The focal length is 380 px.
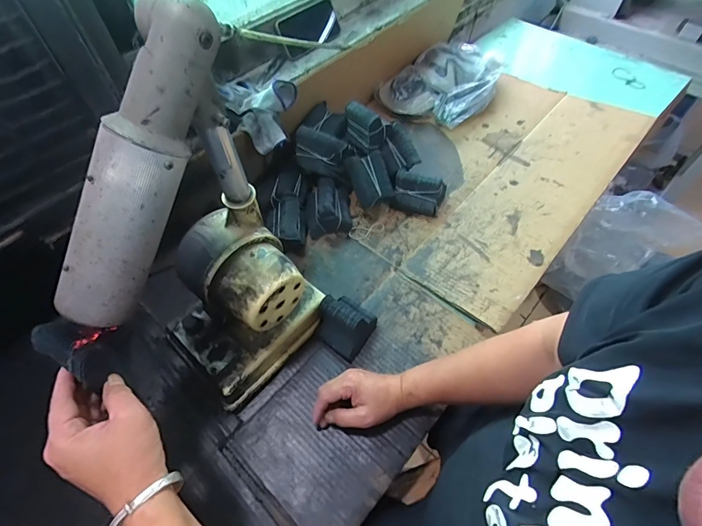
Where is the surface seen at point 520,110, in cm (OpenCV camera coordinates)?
(40.9, -36.9, 90.8)

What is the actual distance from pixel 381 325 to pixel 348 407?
151 mm

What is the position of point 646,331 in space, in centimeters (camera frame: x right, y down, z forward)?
(19.7, 4.5, 26.0)

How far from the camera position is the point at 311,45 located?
2.406 feet

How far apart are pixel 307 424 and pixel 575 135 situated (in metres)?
0.80

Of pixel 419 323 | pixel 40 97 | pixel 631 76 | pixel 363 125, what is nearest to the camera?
pixel 40 97

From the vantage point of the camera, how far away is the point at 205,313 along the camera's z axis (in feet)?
1.78

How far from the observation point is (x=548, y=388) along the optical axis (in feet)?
1.03

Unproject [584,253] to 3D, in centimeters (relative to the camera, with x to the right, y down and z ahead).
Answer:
(50.7, -2.2, 83.2)

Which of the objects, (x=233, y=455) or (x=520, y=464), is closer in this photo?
(x=520, y=464)

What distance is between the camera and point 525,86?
97.9cm

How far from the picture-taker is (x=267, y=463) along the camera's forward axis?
511mm

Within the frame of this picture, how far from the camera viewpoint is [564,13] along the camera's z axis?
1370 mm

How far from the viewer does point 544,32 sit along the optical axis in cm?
110.3

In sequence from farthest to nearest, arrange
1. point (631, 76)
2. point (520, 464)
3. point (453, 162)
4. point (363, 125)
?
point (631, 76) > point (453, 162) > point (363, 125) > point (520, 464)

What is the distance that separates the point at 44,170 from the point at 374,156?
19.85 inches

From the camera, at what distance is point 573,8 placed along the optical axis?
134.7 centimetres

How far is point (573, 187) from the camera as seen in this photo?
75.5 cm

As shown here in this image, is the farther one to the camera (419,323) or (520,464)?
(419,323)

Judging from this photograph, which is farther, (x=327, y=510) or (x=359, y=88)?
(x=359, y=88)

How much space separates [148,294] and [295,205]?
0.30 meters

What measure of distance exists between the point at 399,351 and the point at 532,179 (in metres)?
0.46

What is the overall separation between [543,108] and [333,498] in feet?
3.08
